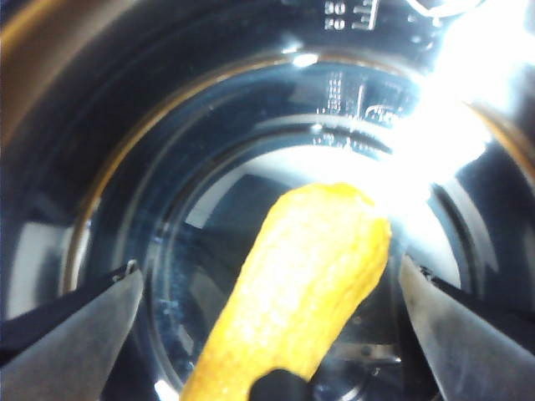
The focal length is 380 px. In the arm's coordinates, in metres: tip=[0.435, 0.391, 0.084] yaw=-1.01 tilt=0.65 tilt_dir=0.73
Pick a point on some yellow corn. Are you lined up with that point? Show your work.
Yellow corn: at (300, 275)
Going straight down, the gripper lands at: (273, 272)
Error right in the picture ≈ 0.012 m
Error up in the picture ≈ -0.004 m
Picture right, in the arm's axes = (cos(yaw), sin(yaw)) = (cos(-1.01), sin(-1.01)) = (0.532, -0.847)
Picture up, in the arm's axes = (-sin(yaw), cos(yaw)) = (0.847, 0.532)
Move = error right × picture right + error up × picture up = 0.012 × (0.532, -0.847) + (-0.004) × (0.847, 0.532) = (0.003, -0.012) m
Target = tip + move = (0.435, 0.391) + (0.003, -0.012) = (0.438, 0.379) m
Length of the move = √(0.003² + (-0.012)²) = 0.012 m
Lined up (within 0.02 m)? 0.012 < 0.02, so yes
